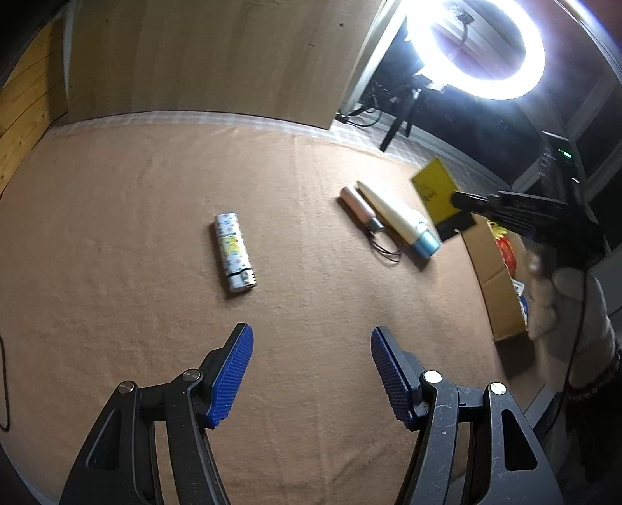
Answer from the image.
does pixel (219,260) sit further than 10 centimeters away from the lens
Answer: Yes
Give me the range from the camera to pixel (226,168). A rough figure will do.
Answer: About 29 centimeters.
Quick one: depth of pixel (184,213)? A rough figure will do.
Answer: 24 centimeters, roughly.
